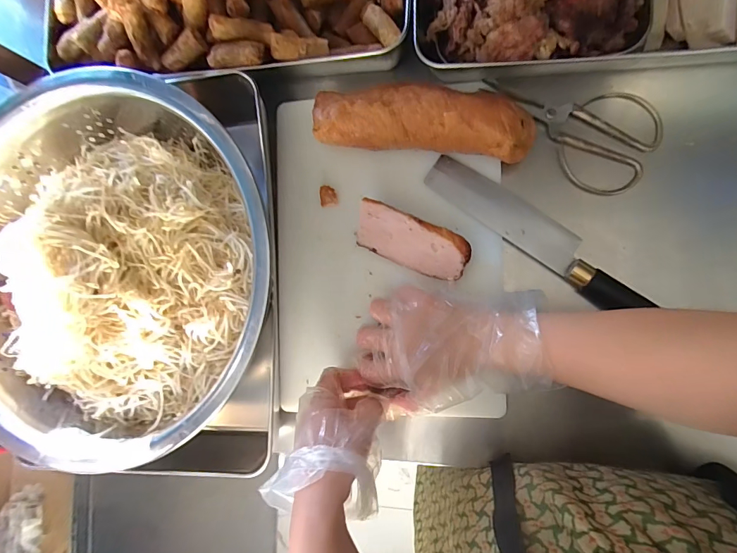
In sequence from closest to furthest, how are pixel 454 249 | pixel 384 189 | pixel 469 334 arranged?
pixel 469 334, pixel 454 249, pixel 384 189

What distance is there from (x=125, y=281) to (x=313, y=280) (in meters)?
0.180

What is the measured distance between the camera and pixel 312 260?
46.5 centimetres

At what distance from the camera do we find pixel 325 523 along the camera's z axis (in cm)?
30.2

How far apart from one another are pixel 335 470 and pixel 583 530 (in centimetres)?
18.3

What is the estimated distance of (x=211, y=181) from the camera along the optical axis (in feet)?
1.454

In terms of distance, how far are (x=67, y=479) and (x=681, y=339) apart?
668 mm

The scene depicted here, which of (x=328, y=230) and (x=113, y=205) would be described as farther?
(x=328, y=230)

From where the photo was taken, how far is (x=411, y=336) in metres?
0.362

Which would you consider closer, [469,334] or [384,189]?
[469,334]

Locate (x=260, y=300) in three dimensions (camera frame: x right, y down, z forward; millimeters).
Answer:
(-92, 22, 353)

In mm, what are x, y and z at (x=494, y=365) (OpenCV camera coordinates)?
(110, 77, 335)

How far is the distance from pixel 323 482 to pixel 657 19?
0.520 m

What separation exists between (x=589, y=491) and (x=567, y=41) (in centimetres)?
38.8

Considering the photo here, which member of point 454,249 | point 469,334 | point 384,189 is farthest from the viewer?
point 384,189

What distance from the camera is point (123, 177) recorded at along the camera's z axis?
0.407 meters

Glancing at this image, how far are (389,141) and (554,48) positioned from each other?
16.7cm

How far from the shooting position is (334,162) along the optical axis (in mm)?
460

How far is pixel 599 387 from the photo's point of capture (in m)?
0.288

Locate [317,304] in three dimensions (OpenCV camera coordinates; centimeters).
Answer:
(-5.6, 3.3, 45.9)

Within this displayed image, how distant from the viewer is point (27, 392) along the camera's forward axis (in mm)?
449

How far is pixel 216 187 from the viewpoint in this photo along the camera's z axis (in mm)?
443
